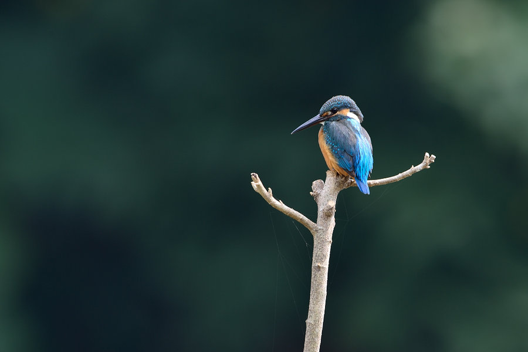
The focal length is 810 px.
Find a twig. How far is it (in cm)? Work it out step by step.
Location: (280, 204)
Opposite edges: (251, 178), (315, 230)
Size in the image = √((315 − 251)² + (230 − 178)²) = 82 px
Physical size ≈ 10.4 cm
Distance from the camera = focal length × physical size ÷ size in the image = 810 × 10.4 ÷ 82 = 102.7 cm
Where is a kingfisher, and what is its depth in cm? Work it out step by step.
Location: (344, 140)
Opposite edges: (328, 100), (366, 193)
Size in the image = √((366 − 328)² + (193 − 100)²) = 100 px
Physical size ≈ 14.2 cm
Distance from the camera = focal length × physical size ÷ size in the image = 810 × 14.2 ÷ 100 = 115.0 cm
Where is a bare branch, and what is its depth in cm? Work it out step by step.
Location: (399, 176)
Opposite edges: (346, 186), (435, 158)
Size in the image = √((435 − 346)² + (186 − 158)²) = 93 px
Physical size ≈ 12.7 cm
Distance from the camera = focal length × physical size ÷ size in the image = 810 × 12.7 ÷ 93 = 110.6 cm
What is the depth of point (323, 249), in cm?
100.7
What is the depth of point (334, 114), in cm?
116.2
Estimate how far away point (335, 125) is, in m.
1.149
